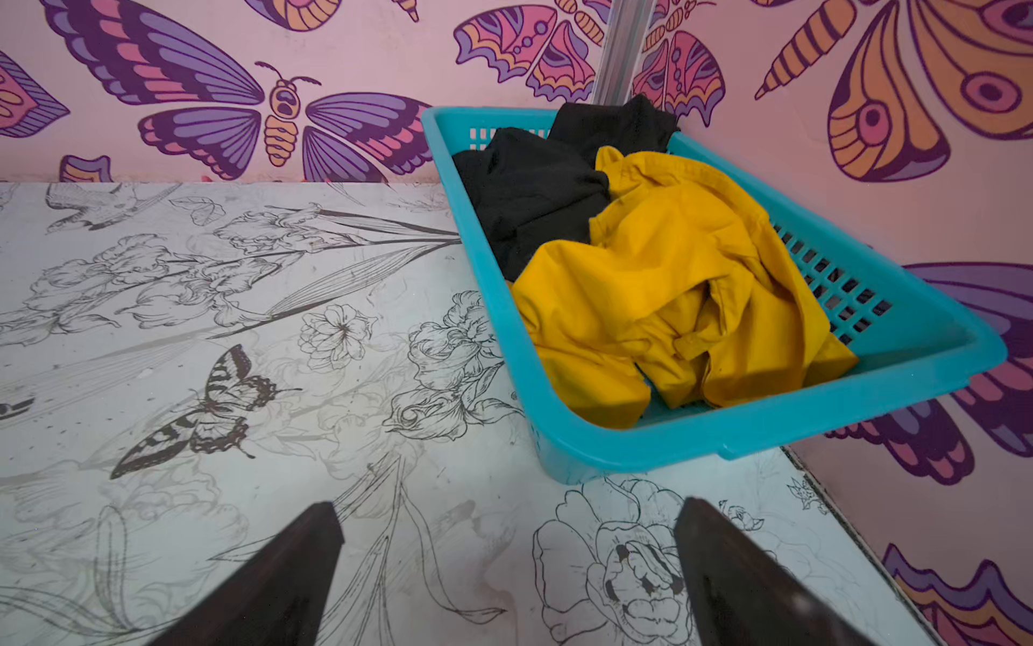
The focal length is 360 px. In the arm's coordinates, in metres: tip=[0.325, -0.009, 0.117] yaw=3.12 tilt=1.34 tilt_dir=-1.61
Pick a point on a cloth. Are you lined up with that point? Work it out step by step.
Cloth: at (679, 319)
Spot straight below the gripper: (482, 631)
Offset right in the picture ≈ 0.122 m
Offset up in the picture ≈ 0.152 m
Picture right, in the arm's axes = (cos(yaw), sin(yaw)) = (cos(3.12), sin(3.12)) = (-1.000, 0.022)
Picture up, in the arm's axes = (-sin(yaw), cos(yaw)) = (-0.022, -1.000)
Move = offset right * picture right + offset up * picture up = 0.122 * (-1.000, 0.022) + 0.152 * (-0.022, -1.000) = (-0.125, -0.149) m
Target = tip + move = (0.325, -0.009) + (-0.125, -0.149) = (0.200, -0.158) m
Length of the move = sqrt((-0.125)^2 + (-0.149)^2) = 0.194 m
Lined up (within 0.02 m)? 0.194 >= 0.02, so no
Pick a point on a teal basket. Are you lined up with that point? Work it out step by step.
Teal basket: at (923, 344)
Spot straight below the gripper: (482, 631)
Offset right in the picture ≈ 0.239 m
Offset up in the picture ≈ 0.111 m
Picture right, in the arm's axes = (cos(yaw), sin(yaw)) = (cos(3.12), sin(3.12)) = (-1.000, 0.022)
Picture up, in the arm's axes = (-sin(yaw), cos(yaw)) = (-0.022, -1.000)
Move = offset right * picture right + offset up * picture up = 0.239 * (-1.000, 0.022) + 0.111 * (-0.022, -1.000) = (-0.241, -0.106) m
Target = tip + move = (0.325, -0.009) + (-0.241, -0.106) = (0.084, -0.115) m
Length of the move = sqrt((-0.241)^2 + (-0.106)^2) = 0.263 m
Lined up (within 0.02 m)? 0.263 >= 0.02, so no
